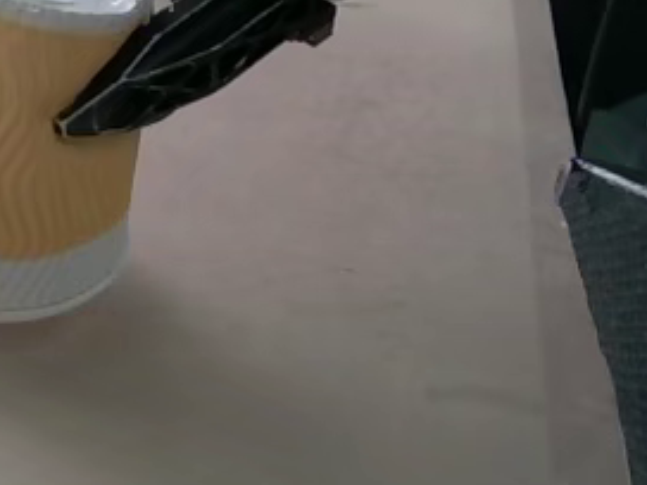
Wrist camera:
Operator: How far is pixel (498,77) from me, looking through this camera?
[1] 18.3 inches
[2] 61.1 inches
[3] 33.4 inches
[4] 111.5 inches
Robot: 1
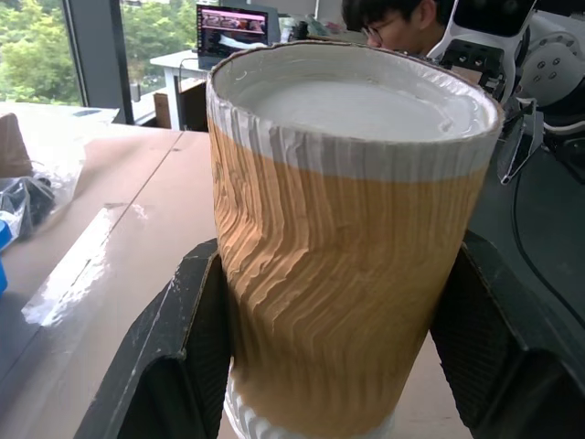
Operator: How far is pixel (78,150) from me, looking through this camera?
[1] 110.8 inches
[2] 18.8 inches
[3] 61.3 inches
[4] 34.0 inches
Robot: 2
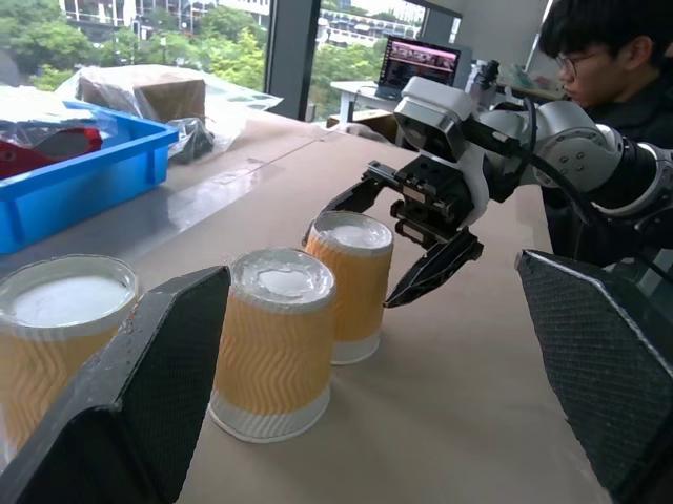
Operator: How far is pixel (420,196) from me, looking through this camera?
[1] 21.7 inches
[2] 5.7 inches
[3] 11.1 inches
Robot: 3
